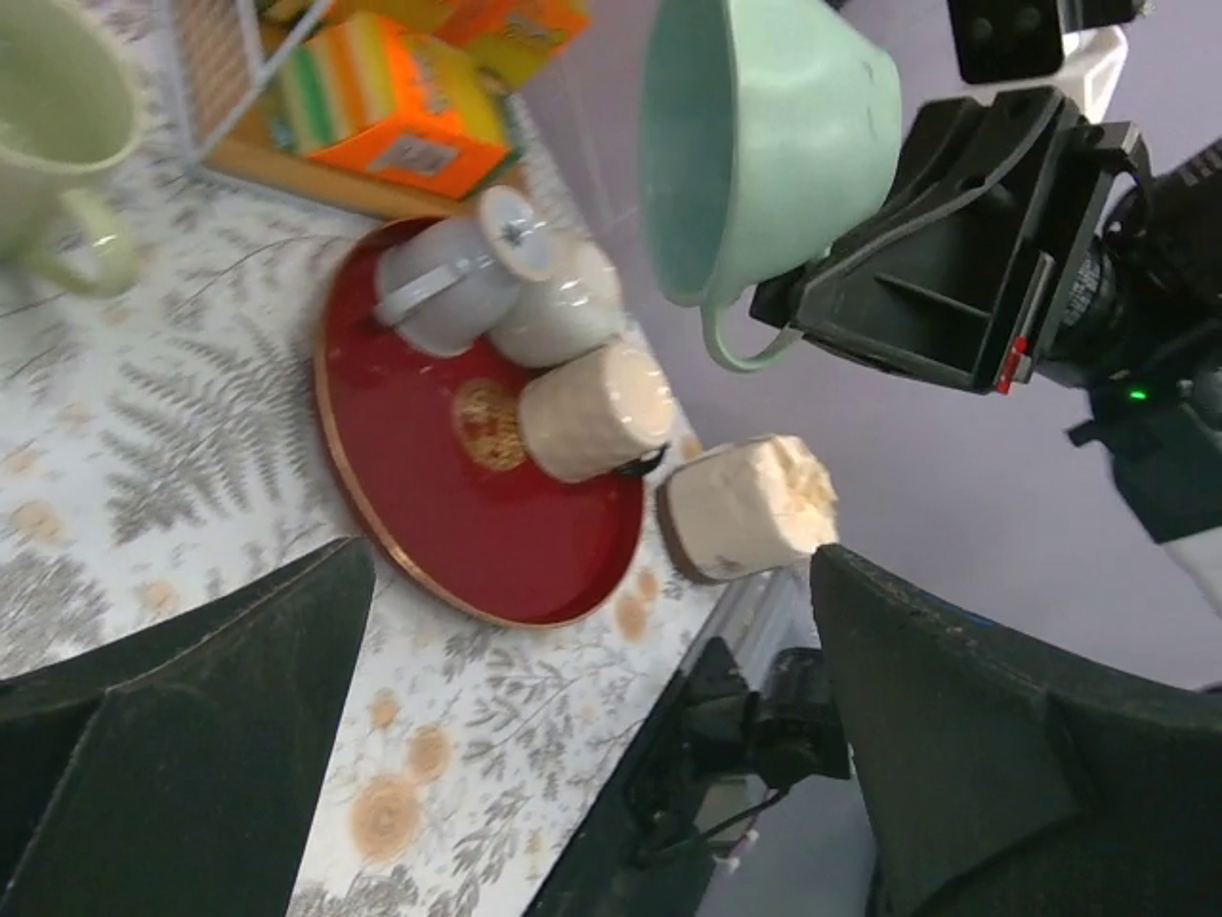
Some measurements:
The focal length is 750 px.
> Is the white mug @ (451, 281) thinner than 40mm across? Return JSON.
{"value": false}
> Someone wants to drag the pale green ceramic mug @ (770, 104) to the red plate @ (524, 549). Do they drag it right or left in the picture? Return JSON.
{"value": "left"}
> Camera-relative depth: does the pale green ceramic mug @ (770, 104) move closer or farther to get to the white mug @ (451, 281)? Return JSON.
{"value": "farther"}
